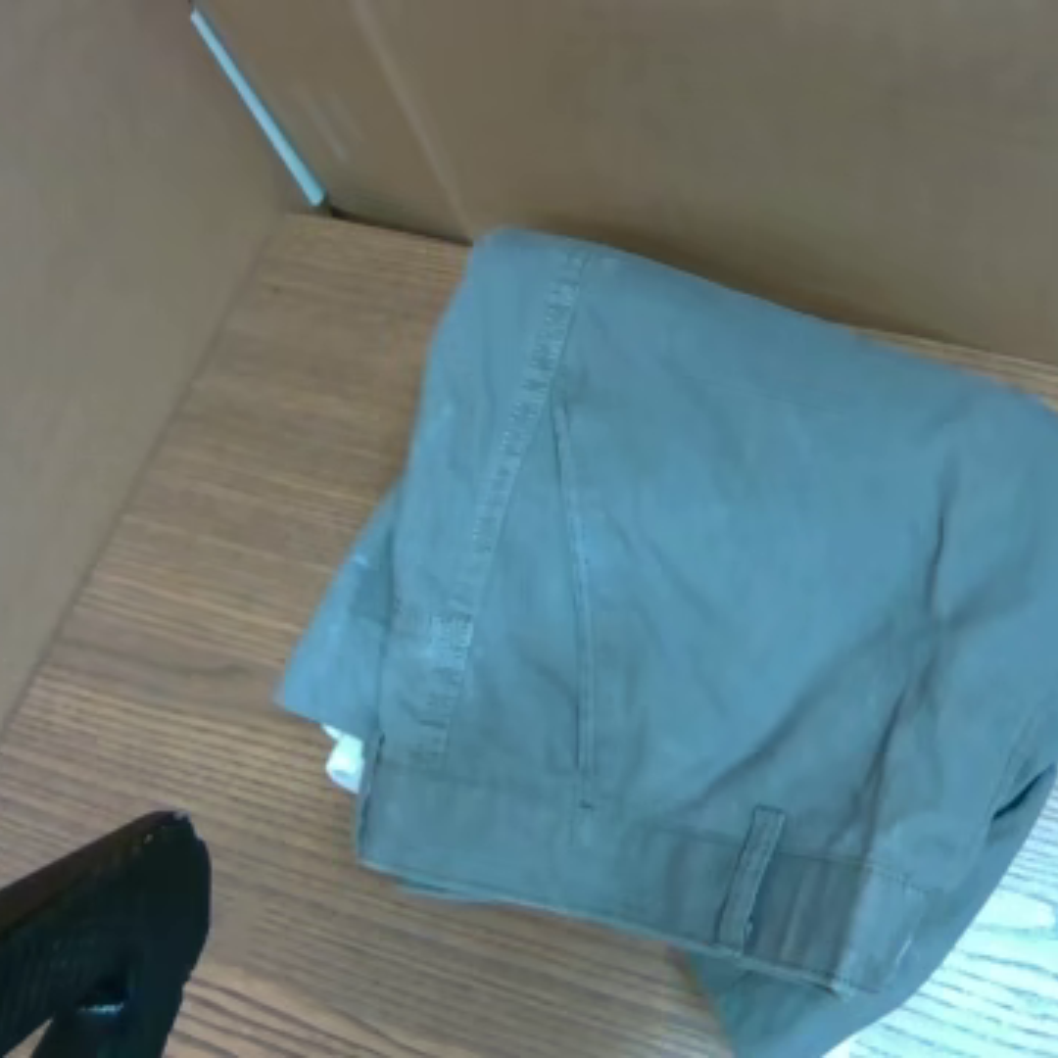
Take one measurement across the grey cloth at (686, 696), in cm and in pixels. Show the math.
Actual span ≈ 24.1 cm
Endpoints: (588, 918), (848, 332)
Span in pixels = √((848 − 588)² + (918 − 332)²) = 641 px
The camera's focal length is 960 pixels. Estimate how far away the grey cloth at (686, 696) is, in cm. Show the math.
Distance from the camera = focal length × actual span / span in pixels = 960 × 24.1 / 641 = 36.1 cm
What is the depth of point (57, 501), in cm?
45.1
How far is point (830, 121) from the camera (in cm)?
36.5
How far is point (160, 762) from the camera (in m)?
0.437
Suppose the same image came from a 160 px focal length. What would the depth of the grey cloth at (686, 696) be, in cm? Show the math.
Distance from the camera = focal length × actual span / span in pixels = 160 × 24.1 / 641 = 6.0 cm
